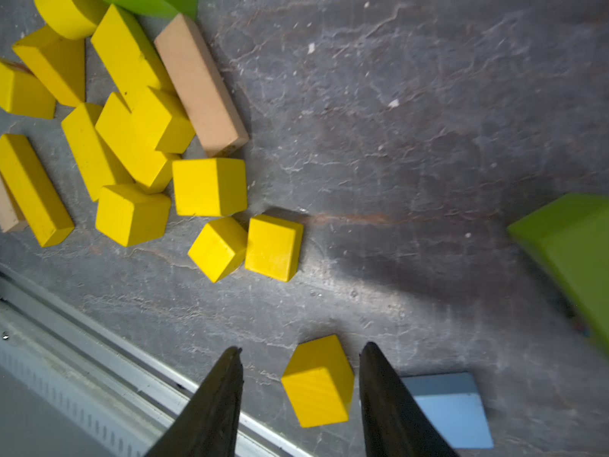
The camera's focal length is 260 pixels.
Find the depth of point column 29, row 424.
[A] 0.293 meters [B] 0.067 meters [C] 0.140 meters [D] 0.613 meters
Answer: [A] 0.293 meters
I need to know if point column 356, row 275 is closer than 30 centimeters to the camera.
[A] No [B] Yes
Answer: [B] Yes
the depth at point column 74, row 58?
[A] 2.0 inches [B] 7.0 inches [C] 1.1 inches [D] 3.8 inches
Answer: [B] 7.0 inches
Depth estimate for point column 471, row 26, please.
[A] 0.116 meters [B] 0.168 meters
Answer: [A] 0.116 meters
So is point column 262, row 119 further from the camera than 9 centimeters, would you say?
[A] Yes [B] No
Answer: [A] Yes
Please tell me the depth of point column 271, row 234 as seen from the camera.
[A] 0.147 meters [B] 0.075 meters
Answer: [A] 0.147 meters
